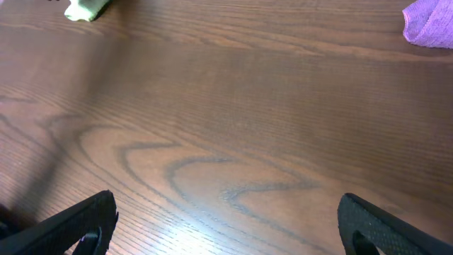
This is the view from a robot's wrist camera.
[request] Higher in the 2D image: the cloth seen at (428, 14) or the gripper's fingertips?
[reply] the cloth seen at (428, 14)
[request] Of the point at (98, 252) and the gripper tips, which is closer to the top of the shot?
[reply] the gripper tips
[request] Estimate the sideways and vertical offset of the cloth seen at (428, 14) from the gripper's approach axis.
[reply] right: 24.1cm / up: 8.0cm
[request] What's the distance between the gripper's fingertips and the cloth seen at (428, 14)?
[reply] 34.3cm
